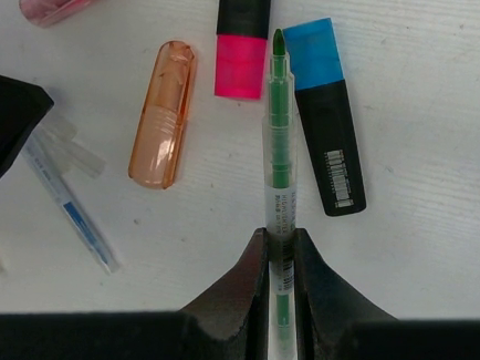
- the blue-capped black highlighter measured width: 1.0in
- approx. length of the blue-capped black highlighter: 4.1in
- camera-to-blue pen distance: 10.5in
- viewer distance to the blue-capped black highlighter: 8.9in
